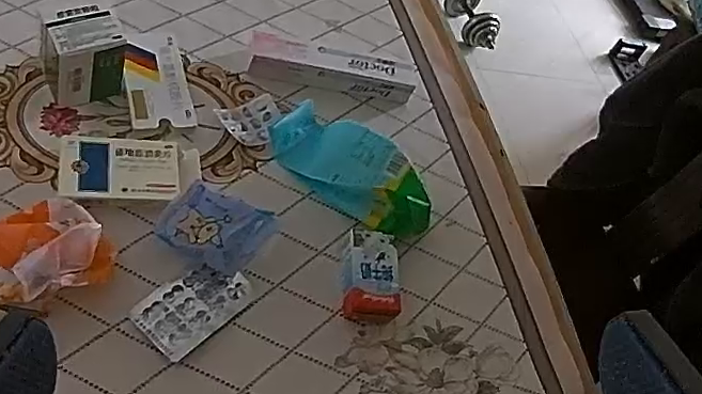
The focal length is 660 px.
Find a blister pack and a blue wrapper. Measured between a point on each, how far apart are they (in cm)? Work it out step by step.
Blister pack: at (191, 308), depth ≈ 57.5 cm
Blue wrapper: at (213, 227), depth ≈ 59.7 cm
Gap in the image plane ≈ 7.4 cm
Depth gap = 59.7 - 57.5 = 2.2 cm
Distance = √(gap in the image plane² + depth gap²) = √(7.4² + 2.2²) = 7.7 cm
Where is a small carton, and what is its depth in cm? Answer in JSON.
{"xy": [371, 276], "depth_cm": 62.2}
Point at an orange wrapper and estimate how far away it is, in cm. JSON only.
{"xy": [47, 254], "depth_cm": 48.8}
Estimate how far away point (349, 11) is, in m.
0.94
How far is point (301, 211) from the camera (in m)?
0.69
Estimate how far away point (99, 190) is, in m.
0.60
